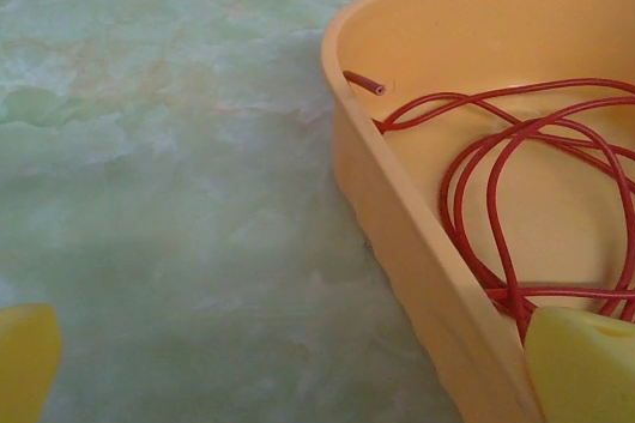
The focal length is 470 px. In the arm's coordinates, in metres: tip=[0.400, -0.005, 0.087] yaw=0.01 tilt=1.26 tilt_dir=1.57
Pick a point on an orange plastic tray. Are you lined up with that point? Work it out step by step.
Orange plastic tray: pixel (469, 34)
Where the gripper would land if it went straight down: (283, 402)
Error right in the image: about 0.078 m
Error up in the image: about 0.142 m
Image right, in the arm's axes = (cos(yaw), sin(yaw)) = (cos(0.01), sin(0.01)) = (1.000, 0.010)
Image up, in the arm's axes = (-sin(yaw), cos(yaw)) = (-0.010, 1.000)
Move = error right * image right + error up * image up = 0.078 * (1.000, 0.010) + 0.142 * (-0.010, 1.000) = (0.077, 0.143) m
New position = tip + move = (0.400, -0.005) + (0.077, 0.143) = (0.477, 0.138) m
Distance to move = sqrt(0.077^2 + 0.143^2) = 0.162 m
Lined up (within 0.02 m)? 0.162 >= 0.02, so no
